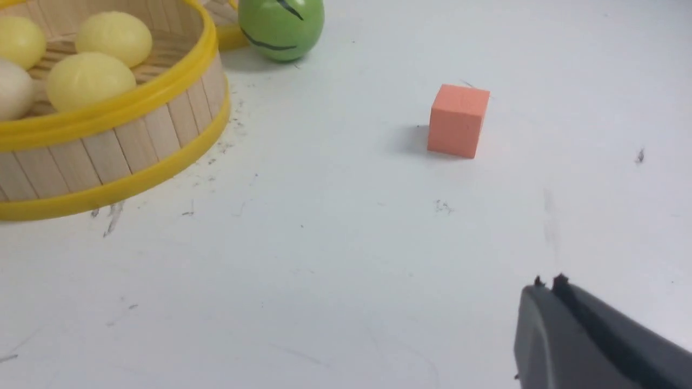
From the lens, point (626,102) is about 40.0 centimetres away.
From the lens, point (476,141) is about 34.0 centimetres away.
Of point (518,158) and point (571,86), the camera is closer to point (518,158).
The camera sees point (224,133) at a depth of 36.9 centimetres.
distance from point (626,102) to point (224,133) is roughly 32.1 centimetres
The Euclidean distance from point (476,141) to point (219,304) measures 19.9 centimetres.
